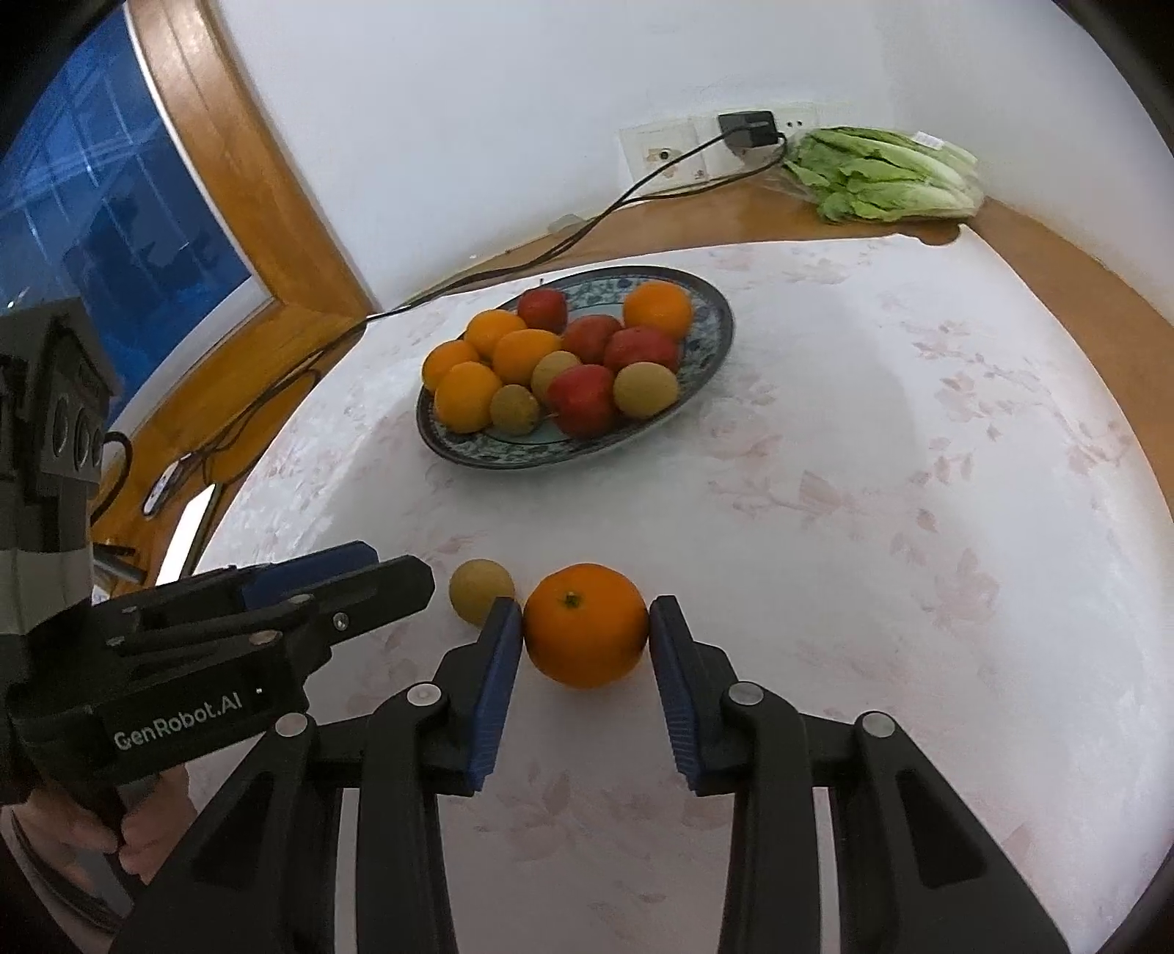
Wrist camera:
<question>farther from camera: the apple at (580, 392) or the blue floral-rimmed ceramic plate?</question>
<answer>The blue floral-rimmed ceramic plate is deeper.</answer>
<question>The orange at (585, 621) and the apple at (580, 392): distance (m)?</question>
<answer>Looks like 0.096 m.</answer>
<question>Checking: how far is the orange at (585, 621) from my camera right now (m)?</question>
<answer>The camera is 0.110 m from the orange at (585, 621).</answer>
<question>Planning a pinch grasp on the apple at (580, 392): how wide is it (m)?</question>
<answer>Just about 0.026 m.</answer>
